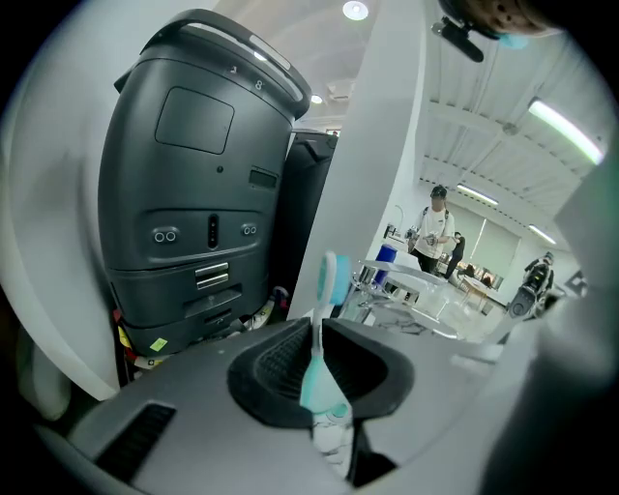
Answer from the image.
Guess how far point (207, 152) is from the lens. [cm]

25.0 centimeters

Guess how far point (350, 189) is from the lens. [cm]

47.3 centimeters

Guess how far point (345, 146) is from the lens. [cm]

46.1 centimeters

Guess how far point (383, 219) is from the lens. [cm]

44.5 centimeters

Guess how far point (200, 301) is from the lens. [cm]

37.0 centimeters

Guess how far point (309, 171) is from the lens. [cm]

68.5 centimeters

